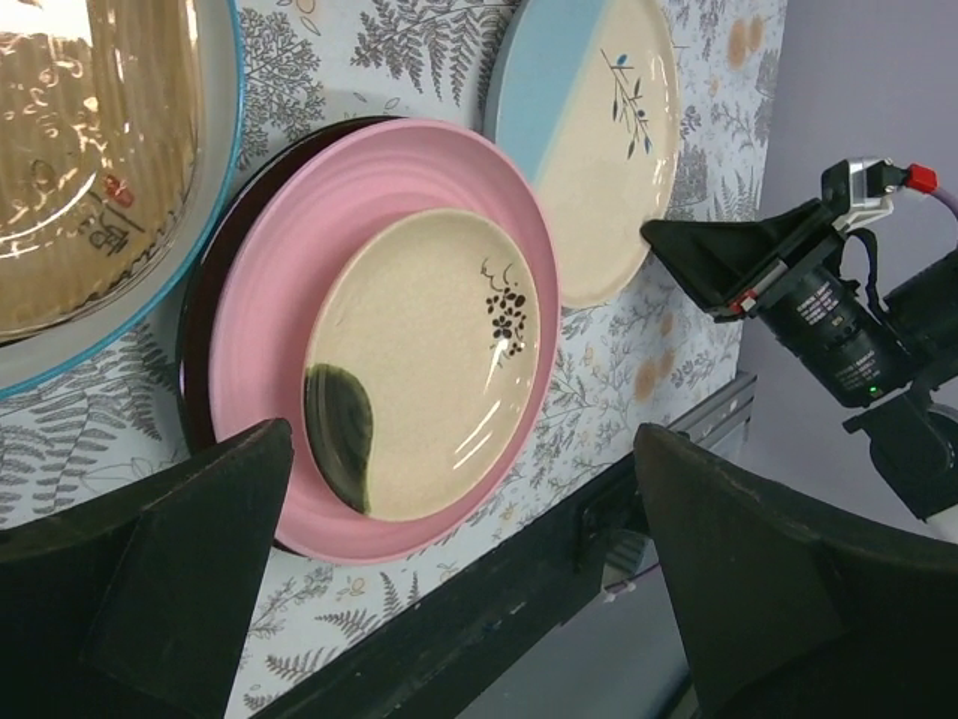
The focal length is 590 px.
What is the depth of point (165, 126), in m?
0.174
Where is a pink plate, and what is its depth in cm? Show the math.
Location: (400, 168)
Edges: (327, 559), (442, 122)
Apparent span = sqrt((442 - 327)^2 + (559 - 122)^2) = 452 px
True span: about 18.6 cm
Depth = focal length * true span / apparent span = 590 * 18.6 / 452 = 24.3 cm
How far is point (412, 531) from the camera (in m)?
0.287
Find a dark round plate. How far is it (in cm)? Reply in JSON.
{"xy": [198, 315], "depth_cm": 19.4}
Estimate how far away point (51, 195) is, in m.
0.161
